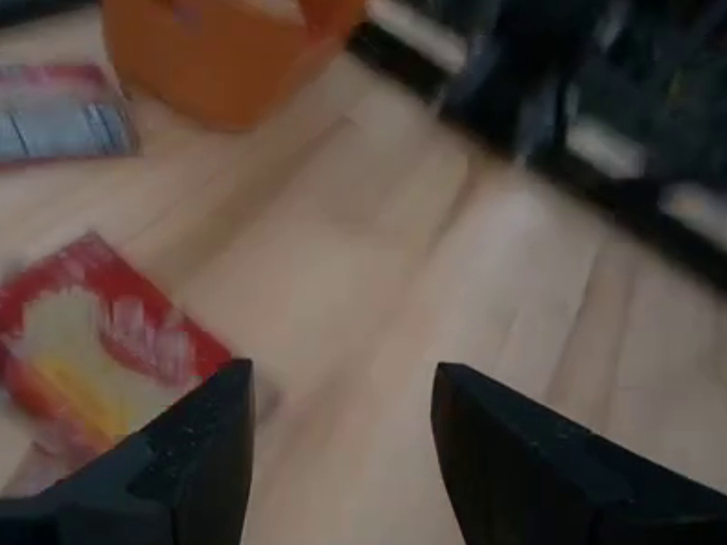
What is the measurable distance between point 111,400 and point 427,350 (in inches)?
8.83

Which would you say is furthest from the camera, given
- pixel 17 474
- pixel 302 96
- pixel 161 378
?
pixel 302 96

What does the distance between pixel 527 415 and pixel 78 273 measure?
31.9 centimetres

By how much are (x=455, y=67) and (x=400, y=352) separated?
0.437m

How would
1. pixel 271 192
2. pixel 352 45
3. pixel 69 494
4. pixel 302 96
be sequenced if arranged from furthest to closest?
1. pixel 352 45
2. pixel 302 96
3. pixel 271 192
4. pixel 69 494

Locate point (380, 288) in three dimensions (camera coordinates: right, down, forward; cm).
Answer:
(1.1, 1.2, 45.7)

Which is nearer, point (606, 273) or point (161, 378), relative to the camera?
point (161, 378)

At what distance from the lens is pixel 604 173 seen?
2.228ft

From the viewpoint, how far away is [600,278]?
1.962ft

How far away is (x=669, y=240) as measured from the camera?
671mm

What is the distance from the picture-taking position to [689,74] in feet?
10.947

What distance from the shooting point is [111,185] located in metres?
0.406

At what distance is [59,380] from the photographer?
0.297 meters

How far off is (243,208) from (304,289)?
83mm

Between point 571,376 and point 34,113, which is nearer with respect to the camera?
point 34,113

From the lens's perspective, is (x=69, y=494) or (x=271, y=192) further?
(x=271, y=192)

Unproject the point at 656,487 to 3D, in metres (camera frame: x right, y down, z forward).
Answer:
(0.030, 0.022, 0.065)

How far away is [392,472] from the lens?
14.14 inches

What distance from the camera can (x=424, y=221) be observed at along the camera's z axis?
0.536 meters

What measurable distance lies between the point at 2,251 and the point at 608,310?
498mm

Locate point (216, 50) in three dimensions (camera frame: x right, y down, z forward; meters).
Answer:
(-0.110, -0.165, 0.435)

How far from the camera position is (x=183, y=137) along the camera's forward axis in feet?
1.549

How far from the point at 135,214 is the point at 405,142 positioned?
30.2 centimetres
